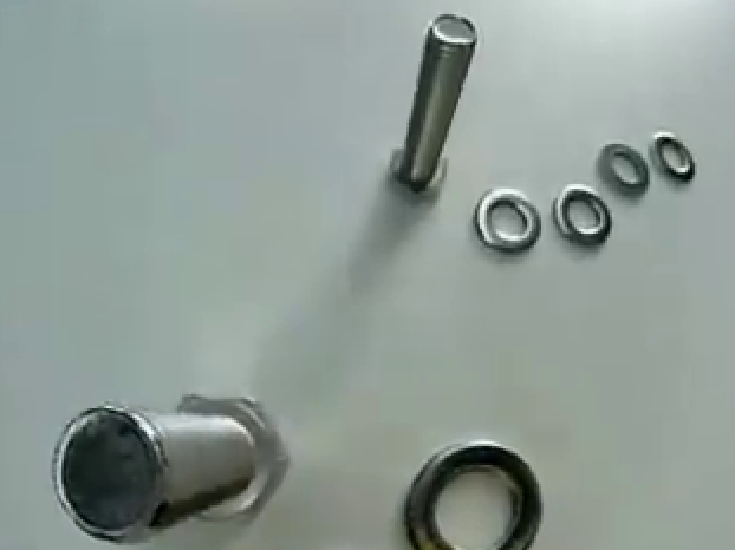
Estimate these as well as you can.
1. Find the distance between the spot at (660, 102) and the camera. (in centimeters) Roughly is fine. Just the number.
16
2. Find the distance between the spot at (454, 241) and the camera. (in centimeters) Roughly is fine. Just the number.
14
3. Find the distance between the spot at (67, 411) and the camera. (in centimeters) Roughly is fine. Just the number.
12
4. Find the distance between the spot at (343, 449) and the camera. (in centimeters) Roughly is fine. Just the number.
12
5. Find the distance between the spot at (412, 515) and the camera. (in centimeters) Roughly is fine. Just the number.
11
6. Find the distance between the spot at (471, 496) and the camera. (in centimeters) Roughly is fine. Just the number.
12
